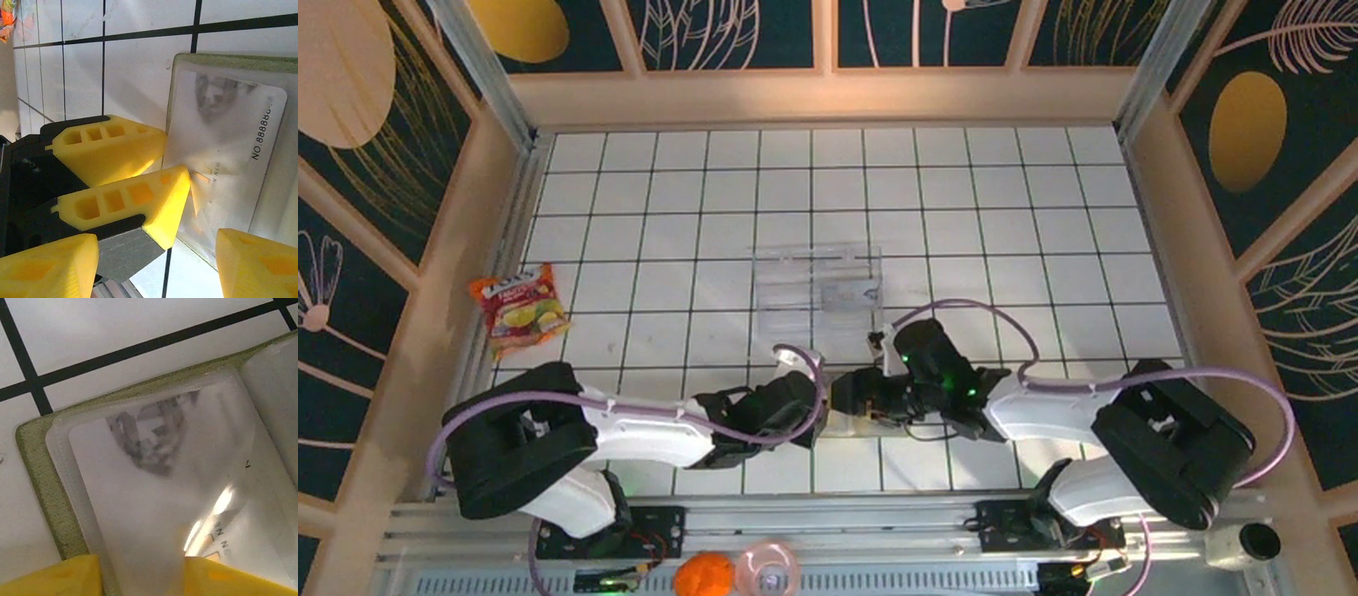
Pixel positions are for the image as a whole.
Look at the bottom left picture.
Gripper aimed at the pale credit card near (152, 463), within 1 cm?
no
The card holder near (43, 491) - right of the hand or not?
no
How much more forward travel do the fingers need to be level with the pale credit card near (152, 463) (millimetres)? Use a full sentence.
In the pointing direction, the distance still to close between the jaws and the pale credit card near (152, 463) is 20 mm.
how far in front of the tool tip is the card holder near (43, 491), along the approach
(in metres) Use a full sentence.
For the fingertips to be even with the card holder near (43, 491), the arm must advance 0.014 m.
